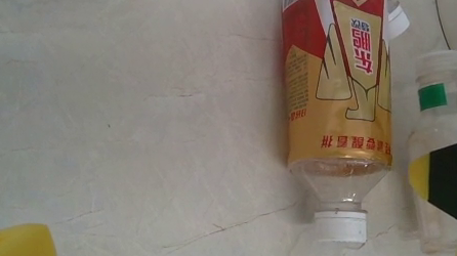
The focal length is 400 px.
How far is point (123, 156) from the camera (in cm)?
20.4
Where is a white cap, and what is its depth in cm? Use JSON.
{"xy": [336, 225], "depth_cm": 22.9}
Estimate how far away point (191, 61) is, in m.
0.248
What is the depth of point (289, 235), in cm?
25.6
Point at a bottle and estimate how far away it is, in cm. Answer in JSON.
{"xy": [448, 123], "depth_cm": 29.8}
